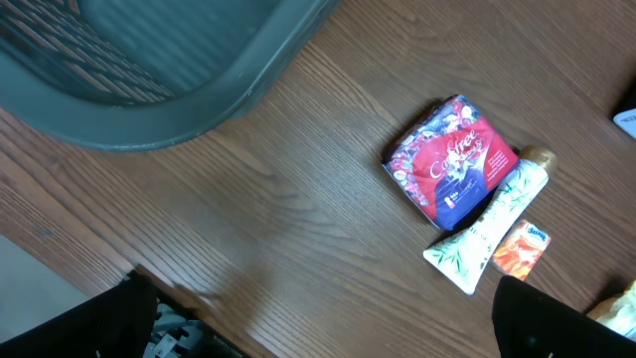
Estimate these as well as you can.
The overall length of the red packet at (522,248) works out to 7 centimetres.
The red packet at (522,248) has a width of 5 centimetres.
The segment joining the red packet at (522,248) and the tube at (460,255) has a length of 10 centimetres.
